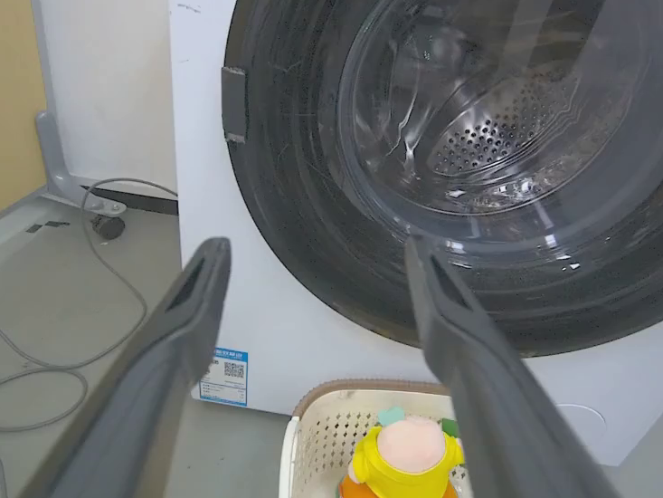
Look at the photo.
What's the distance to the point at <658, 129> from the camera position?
39.3 centimetres

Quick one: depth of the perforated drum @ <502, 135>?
43.7 centimetres

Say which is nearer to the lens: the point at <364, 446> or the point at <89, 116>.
the point at <364, 446>

